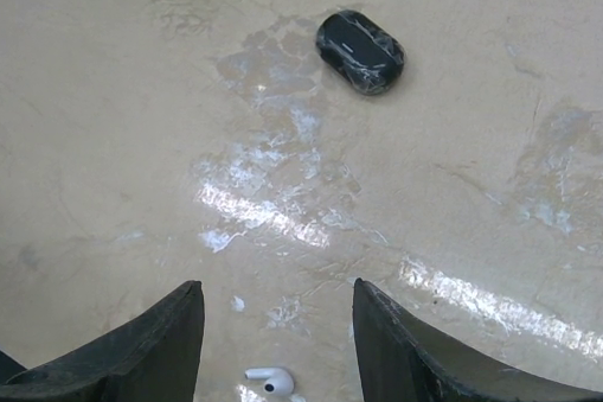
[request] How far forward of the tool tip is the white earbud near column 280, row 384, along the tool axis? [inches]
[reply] 1.0
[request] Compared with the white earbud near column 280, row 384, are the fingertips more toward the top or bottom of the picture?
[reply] top
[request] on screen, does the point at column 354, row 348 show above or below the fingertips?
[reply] below
